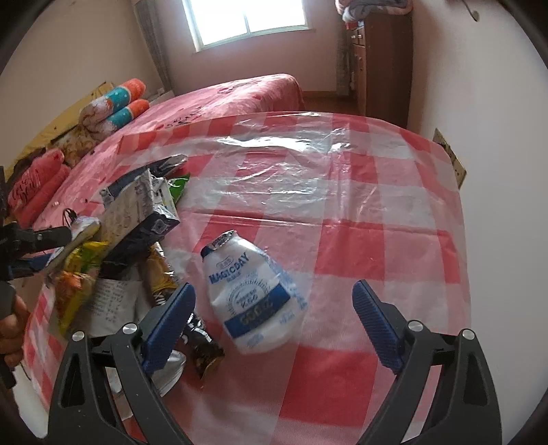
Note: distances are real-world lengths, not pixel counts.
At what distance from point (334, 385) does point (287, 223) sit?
0.470ft

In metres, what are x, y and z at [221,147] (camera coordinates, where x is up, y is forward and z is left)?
(0.126, 0.311, 0.086)

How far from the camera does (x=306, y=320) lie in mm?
139

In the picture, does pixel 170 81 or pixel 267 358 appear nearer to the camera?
pixel 267 358

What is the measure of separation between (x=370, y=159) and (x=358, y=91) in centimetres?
162.2

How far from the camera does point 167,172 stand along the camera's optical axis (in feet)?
0.833

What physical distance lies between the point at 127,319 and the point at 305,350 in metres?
0.137

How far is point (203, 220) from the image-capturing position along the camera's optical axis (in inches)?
8.53

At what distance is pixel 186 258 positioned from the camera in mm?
190

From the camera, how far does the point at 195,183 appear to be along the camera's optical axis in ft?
0.864

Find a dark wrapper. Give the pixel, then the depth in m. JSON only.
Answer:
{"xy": [202, 352], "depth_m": 0.117}

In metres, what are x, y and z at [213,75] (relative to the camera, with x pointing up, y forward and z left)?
(1.906, 2.067, 0.787)

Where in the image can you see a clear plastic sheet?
(308, 172)

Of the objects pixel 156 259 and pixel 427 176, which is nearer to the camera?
pixel 156 259

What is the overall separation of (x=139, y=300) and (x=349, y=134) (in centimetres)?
32.1

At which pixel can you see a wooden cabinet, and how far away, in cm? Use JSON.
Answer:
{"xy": [383, 68], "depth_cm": 88.3}

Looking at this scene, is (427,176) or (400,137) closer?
(427,176)

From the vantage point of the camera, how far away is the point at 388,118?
113.9 cm

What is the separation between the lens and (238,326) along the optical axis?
0.125 meters

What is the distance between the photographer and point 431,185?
19.7cm
